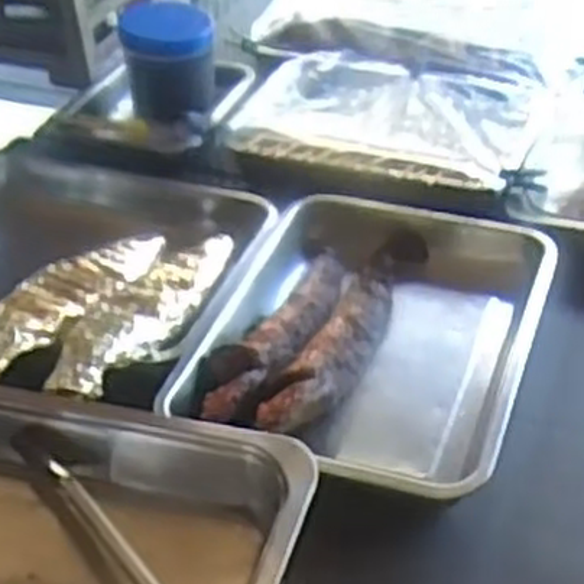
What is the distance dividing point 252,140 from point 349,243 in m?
0.17

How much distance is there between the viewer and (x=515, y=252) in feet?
3.51

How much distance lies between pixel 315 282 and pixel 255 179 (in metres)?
0.20

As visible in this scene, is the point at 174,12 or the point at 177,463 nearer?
the point at 177,463

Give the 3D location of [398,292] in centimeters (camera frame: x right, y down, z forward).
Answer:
(10.7, 0.1, 104.8)

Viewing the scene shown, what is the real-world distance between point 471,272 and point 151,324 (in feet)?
1.15

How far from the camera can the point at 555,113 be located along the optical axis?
1241 millimetres

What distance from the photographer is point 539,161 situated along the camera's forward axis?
3.892 ft

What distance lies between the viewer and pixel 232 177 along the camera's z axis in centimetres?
122.6

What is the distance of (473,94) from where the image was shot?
1.25 metres

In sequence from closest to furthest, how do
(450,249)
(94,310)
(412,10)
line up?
(94,310)
(450,249)
(412,10)

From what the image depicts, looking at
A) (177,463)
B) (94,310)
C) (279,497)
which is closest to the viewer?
(279,497)

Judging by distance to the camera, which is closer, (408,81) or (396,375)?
(396,375)

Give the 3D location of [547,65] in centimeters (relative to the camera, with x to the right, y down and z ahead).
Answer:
(32.8, -29.0, 134.0)

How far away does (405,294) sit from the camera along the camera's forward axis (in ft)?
3.43

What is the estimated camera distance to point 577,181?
1.19m

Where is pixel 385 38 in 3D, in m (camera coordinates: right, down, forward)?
(0.125, -0.337, 1.405)

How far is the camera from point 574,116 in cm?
126.3

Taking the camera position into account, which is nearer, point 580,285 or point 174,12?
point 580,285

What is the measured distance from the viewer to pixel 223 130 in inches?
47.18

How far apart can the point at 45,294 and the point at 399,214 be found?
1.257 feet

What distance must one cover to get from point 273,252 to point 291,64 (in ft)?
1.25

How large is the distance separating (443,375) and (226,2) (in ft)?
2.97
